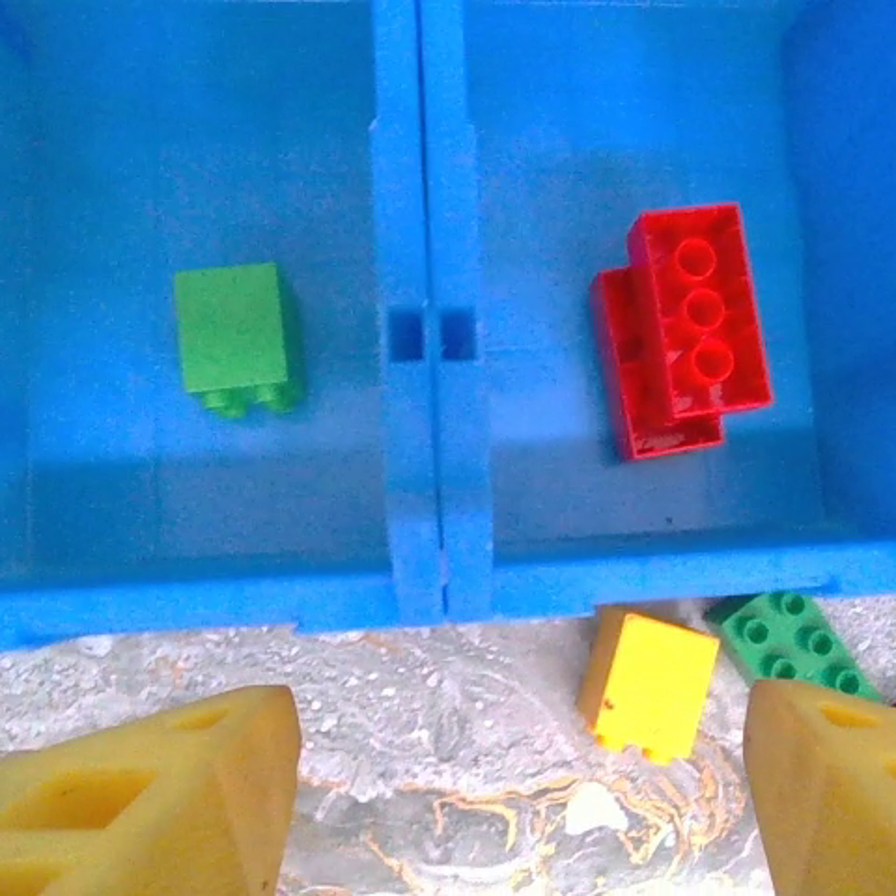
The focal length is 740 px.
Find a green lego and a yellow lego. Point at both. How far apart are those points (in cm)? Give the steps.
Green lego: at (234, 333), depth ≈ 22.4 cm
Yellow lego: at (650, 682), depth ≈ 22.8 cm
Difference across the image ≈ 16.8 cm
Depth difference = 22.8 - 22.4 = 0.4 cm
Distance = √(difference across the image² + depth difference²) = √(16.8² + 0.4²) = 16.8 cm
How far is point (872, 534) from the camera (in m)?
0.23
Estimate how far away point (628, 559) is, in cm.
20.9
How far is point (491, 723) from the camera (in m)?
0.25
